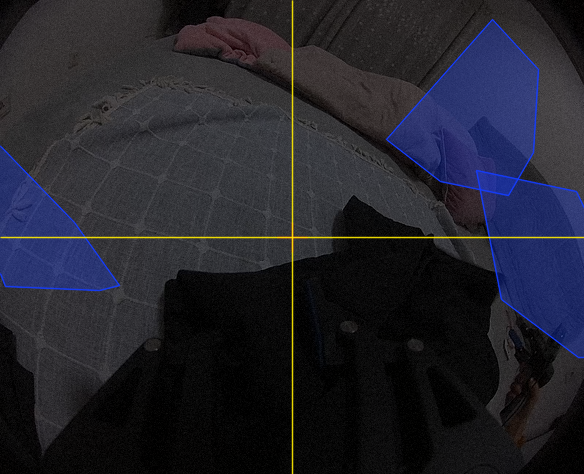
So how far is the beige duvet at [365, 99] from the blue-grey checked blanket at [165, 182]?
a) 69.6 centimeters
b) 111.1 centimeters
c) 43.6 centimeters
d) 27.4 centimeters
a
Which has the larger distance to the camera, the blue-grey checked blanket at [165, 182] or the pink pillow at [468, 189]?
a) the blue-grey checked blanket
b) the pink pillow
b
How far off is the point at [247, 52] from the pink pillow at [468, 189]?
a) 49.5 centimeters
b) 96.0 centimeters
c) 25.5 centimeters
b
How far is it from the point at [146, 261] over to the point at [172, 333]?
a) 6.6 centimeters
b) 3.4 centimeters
a
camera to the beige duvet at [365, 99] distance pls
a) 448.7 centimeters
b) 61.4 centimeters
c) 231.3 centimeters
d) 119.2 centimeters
b
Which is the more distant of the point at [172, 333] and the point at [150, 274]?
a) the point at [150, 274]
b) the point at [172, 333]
a
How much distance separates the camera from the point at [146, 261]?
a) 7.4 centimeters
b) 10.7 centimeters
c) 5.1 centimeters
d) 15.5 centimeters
d
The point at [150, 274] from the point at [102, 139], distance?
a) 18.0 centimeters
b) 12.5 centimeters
a
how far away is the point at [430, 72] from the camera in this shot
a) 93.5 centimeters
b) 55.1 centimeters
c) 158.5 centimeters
c
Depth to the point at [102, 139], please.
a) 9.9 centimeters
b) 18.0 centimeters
b
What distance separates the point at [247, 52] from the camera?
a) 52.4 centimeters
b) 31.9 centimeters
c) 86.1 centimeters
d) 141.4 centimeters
a
